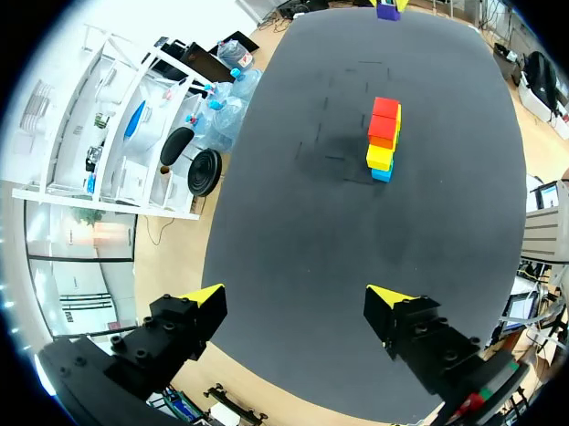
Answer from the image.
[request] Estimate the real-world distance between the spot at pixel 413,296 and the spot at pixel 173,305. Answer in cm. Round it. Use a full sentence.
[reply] The direct distance between the spot at pixel 413,296 and the spot at pixel 173,305 works out to 32cm.
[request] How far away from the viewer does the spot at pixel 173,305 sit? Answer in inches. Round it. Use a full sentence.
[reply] Relative to the camera, the spot at pixel 173,305 sits at a depth of 3in.
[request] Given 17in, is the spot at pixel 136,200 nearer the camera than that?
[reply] No
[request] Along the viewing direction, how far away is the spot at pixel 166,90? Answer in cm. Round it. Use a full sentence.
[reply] In this image, the depth of the spot at pixel 166,90 is roughly 121cm.
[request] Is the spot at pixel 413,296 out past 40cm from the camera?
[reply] No
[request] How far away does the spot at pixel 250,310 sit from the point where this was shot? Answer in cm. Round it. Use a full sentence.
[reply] The spot at pixel 250,310 is at a depth of 38cm.
